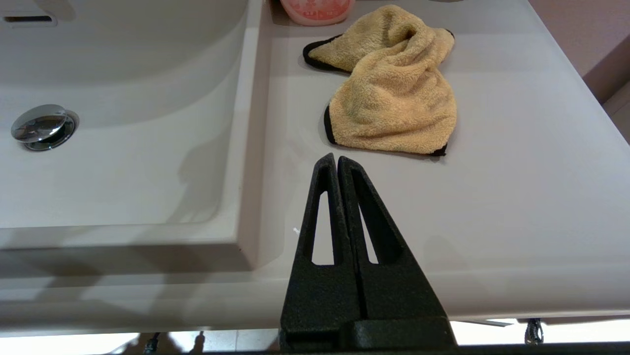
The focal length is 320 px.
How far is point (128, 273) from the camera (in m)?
0.25
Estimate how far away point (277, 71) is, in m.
0.38
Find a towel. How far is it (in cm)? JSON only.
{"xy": [390, 114], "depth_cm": 30.2}
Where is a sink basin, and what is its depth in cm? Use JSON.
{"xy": [147, 64], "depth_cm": 42.8}
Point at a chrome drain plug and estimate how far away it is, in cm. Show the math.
Position in the image: (42, 128)
Edges: (27, 148), (60, 106)
Size in pixels = sqrt((60 - 27)^2 + (148 - 106)^2) = 53 px
Actual size: about 7.0 cm
Depth = focal length * actual size / size in pixels = 320 * 7.0 / 53 = 42.3 cm
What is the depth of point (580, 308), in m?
0.25
